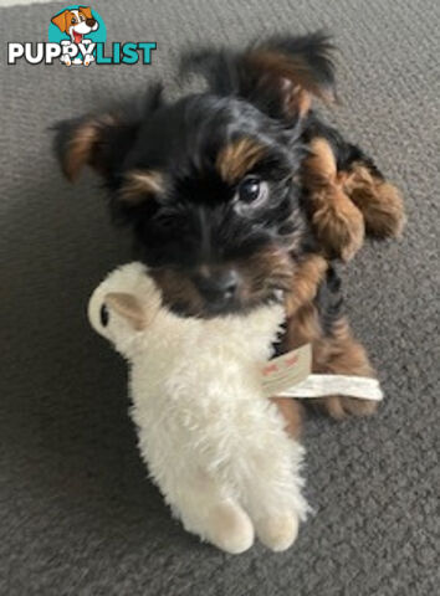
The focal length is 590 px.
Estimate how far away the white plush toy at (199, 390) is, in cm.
26.1
